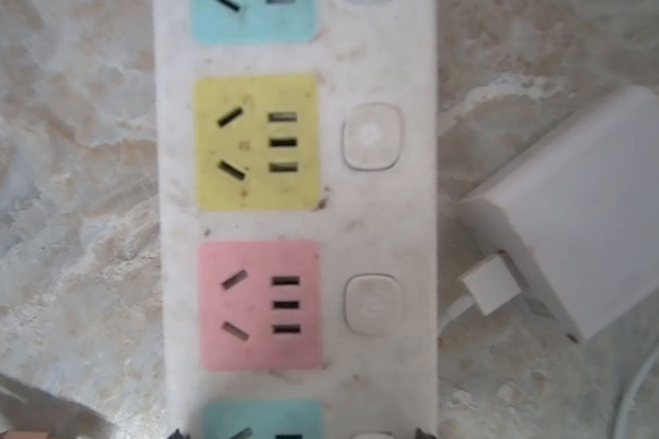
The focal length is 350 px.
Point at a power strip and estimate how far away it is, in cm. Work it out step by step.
Location: (294, 7)
Edge pixels: (161, 232), (435, 231)
Size in the image = √((435 - 161)² + (232 - 231)²) = 274 px
Actual size ≈ 7.6 cm
Distance = focal length × actual size / size in the image = 350 × 7.6 / 274 = 9.7 cm
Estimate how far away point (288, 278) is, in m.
0.10
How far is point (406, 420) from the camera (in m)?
0.10
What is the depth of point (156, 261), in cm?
12.9
